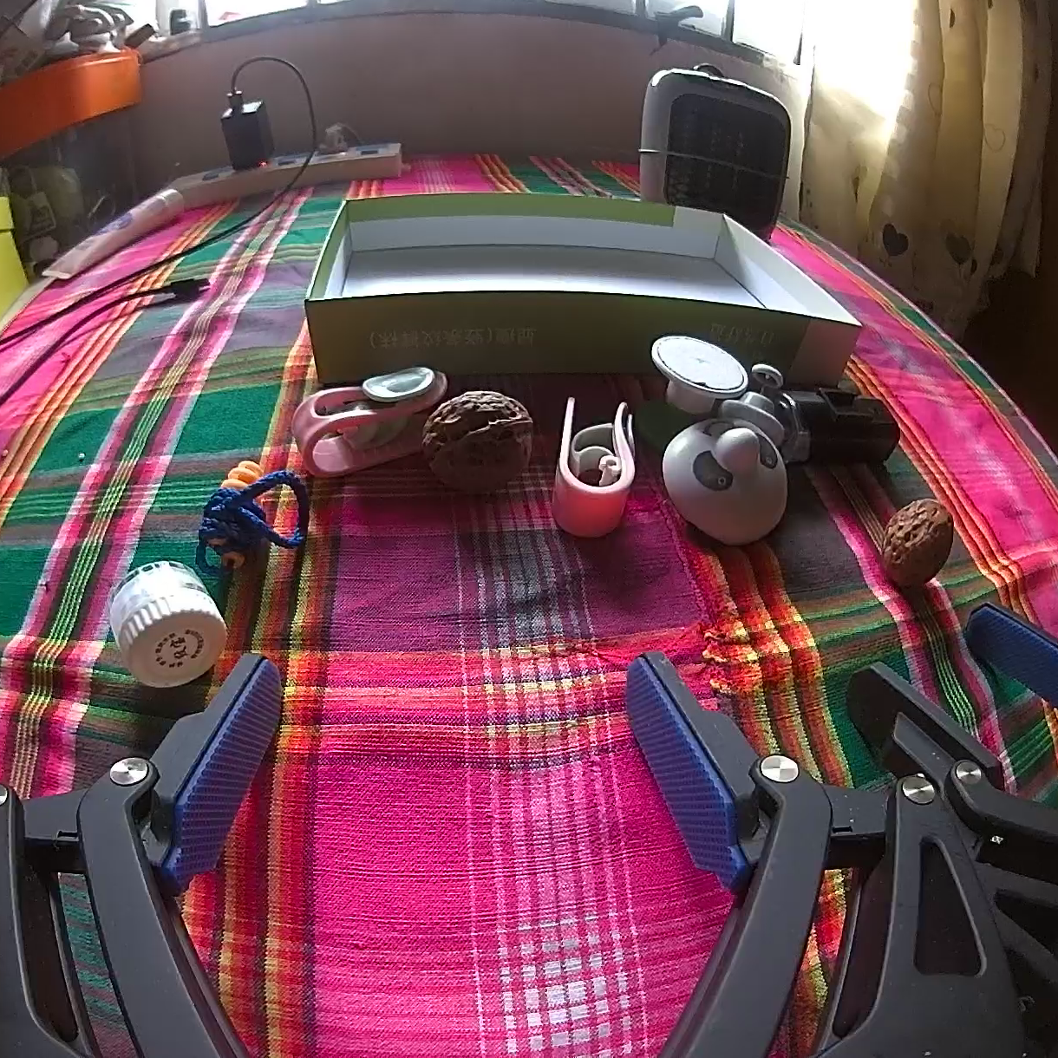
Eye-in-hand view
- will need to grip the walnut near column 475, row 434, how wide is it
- 30 mm
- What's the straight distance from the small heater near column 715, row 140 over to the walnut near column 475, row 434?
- 338 mm
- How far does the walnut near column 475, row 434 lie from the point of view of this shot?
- 143 mm
